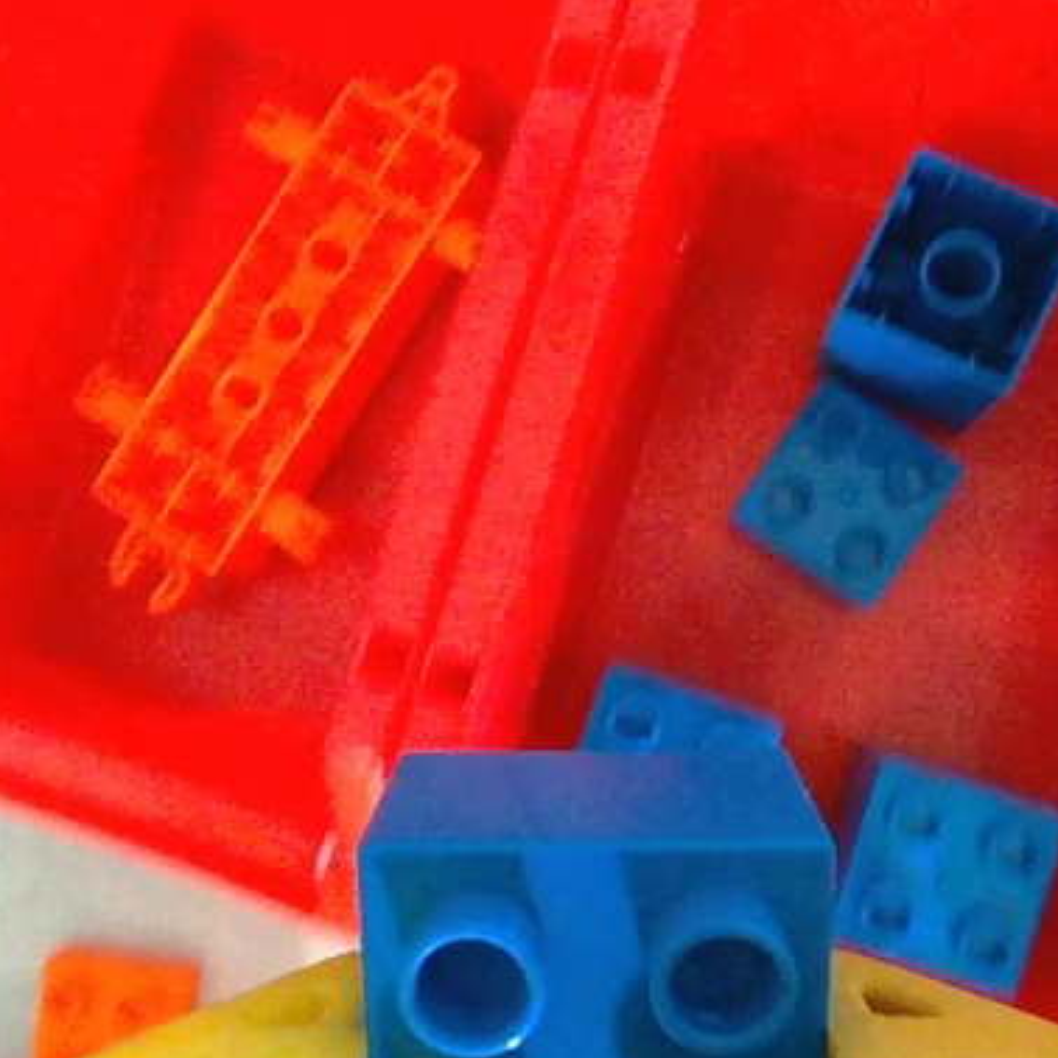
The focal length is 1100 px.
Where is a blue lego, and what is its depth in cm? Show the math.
Position in the image: (958, 284)
Edges: (899, 398), (1006, 185)
Size in the image = √((1006 - 899)² + (398 - 185)²) = 238 px
True size ≈ 3.9 cm
Distance = focal length × true size / size in the image = 1100 × 3.9 / 238 = 18.0 cm
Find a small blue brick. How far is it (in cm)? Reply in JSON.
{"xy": [645, 712], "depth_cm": 18.6}
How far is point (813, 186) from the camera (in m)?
0.22
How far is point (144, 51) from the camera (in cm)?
22.1
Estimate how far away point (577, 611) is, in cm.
22.3
